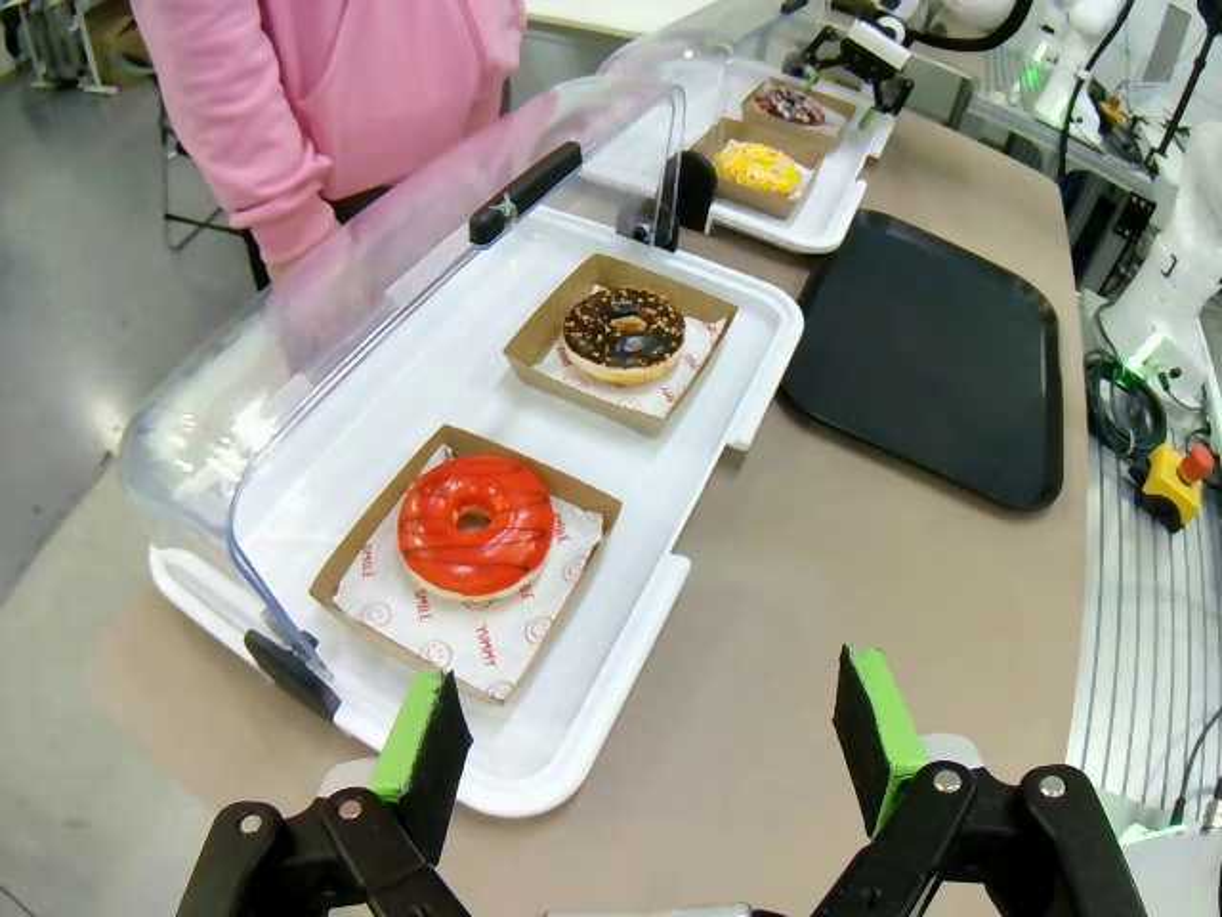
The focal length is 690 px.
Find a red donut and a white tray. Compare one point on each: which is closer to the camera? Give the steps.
Red donut: at (478, 516), depth ~ 40.0 cm
White tray: at (440, 371), depth ~ 50.5 cm
Comparison: 40.0 < 50.5
Closer: red donut
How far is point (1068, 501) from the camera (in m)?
0.494
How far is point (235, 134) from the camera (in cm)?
46.5
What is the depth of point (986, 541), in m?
0.463
